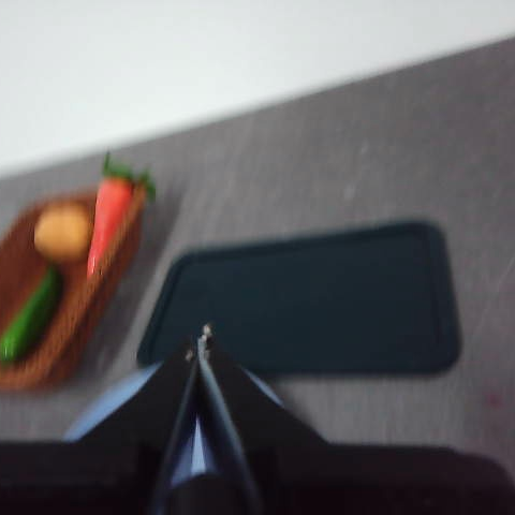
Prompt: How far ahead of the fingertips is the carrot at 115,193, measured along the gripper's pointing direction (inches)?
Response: Approx. 17.1 inches.

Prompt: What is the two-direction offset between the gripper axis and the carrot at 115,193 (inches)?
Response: 3.7 inches to the left, 2.4 inches down.

